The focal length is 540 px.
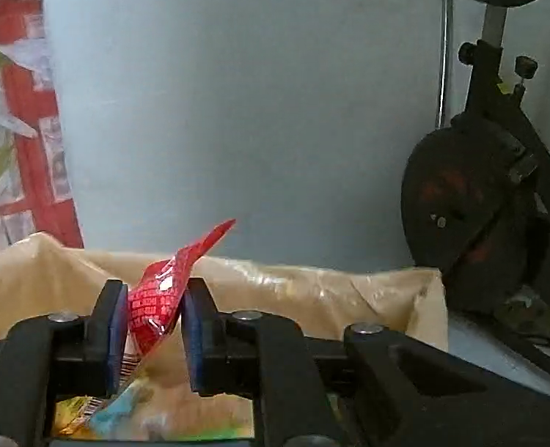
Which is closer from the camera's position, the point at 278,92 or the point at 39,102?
the point at 39,102

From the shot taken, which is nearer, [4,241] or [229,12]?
[4,241]

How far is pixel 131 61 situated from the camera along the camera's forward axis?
1135 mm

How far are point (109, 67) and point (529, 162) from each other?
945 millimetres

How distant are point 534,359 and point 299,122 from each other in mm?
874

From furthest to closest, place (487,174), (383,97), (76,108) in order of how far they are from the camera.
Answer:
(383,97) > (487,174) > (76,108)

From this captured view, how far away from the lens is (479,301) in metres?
1.351

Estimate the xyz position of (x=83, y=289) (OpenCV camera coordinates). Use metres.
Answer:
(-0.138, 0.051, 0.383)

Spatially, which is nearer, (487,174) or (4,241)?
(4,241)

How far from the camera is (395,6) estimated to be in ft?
4.695

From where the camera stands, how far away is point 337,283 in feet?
1.061

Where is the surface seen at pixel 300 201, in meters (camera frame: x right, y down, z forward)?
(0.068, -0.057, 1.468)

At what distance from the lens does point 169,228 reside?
131.3 cm

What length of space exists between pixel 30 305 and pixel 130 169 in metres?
0.873

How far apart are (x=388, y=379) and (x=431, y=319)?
20.6 centimetres

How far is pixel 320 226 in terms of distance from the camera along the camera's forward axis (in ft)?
4.993

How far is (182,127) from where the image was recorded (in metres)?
1.246

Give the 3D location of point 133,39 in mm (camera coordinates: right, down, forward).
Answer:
(-303, -403, 1120)

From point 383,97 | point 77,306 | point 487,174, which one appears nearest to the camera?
point 77,306

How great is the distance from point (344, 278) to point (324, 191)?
3.861ft

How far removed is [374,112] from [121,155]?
27.97 inches

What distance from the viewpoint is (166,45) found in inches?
45.88

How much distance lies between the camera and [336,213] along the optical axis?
153.3 centimetres
